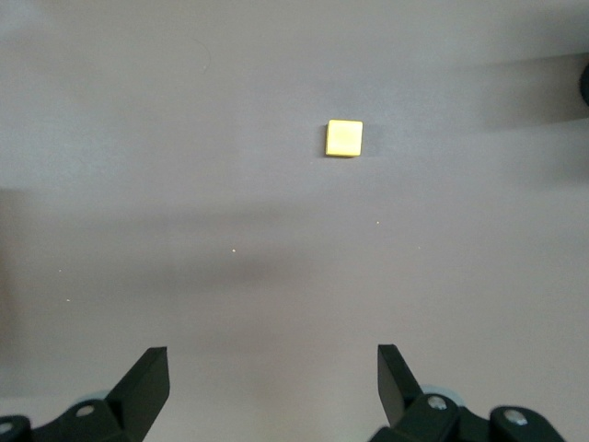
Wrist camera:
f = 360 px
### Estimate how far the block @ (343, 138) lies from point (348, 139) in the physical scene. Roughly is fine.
7 millimetres

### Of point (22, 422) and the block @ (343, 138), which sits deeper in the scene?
the block @ (343, 138)

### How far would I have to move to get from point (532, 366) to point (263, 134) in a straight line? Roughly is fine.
614 millimetres

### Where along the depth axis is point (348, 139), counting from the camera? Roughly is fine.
531 millimetres

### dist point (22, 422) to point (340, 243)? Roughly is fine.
524 millimetres

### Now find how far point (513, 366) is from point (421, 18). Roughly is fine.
601 millimetres

